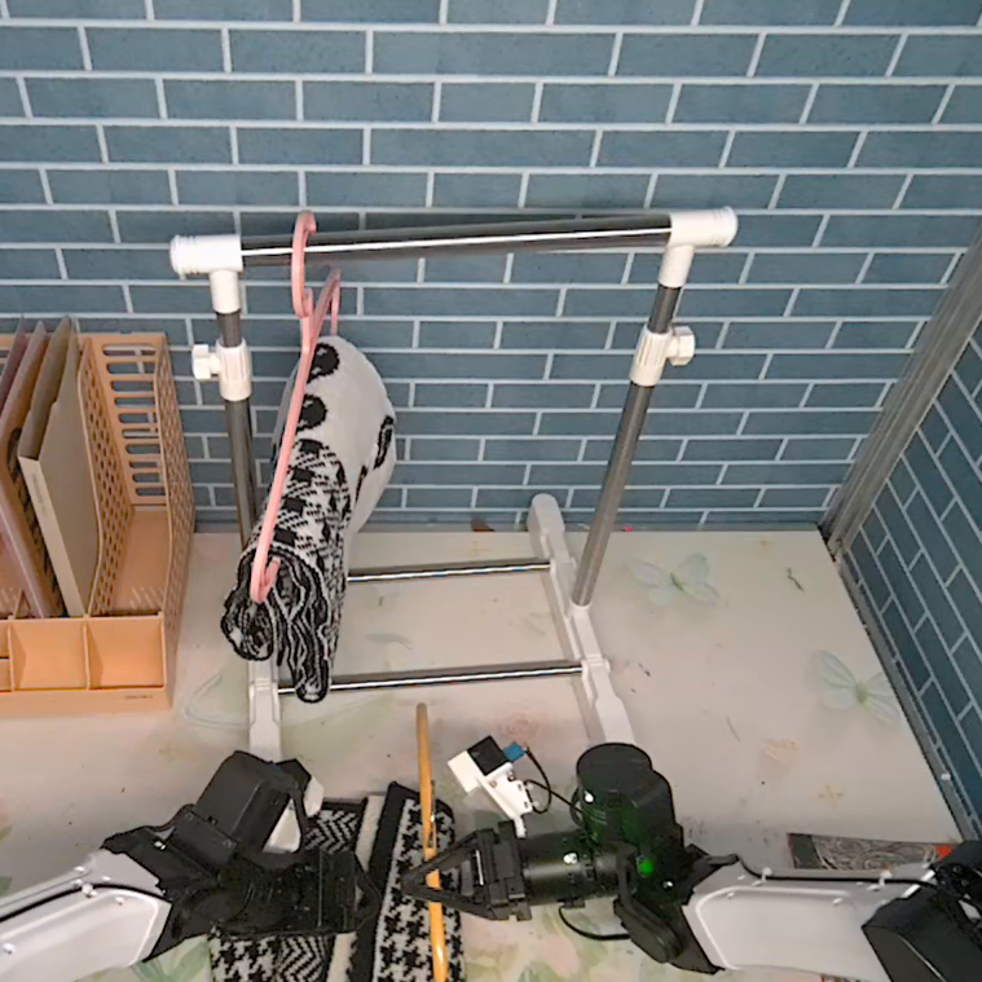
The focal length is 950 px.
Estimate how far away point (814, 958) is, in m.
0.577
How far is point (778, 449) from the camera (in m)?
1.185
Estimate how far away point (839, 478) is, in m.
1.224
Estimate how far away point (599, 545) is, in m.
1.013
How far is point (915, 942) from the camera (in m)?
0.473
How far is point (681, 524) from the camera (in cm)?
126.5
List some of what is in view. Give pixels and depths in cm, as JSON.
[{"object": "beige folder", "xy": [60, 484], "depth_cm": 89.8}]
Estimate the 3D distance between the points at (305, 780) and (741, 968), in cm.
37.6
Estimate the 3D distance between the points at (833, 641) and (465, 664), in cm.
44.9
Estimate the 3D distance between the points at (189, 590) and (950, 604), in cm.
86.8
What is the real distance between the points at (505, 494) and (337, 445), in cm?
42.6
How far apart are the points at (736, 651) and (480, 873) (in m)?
0.525
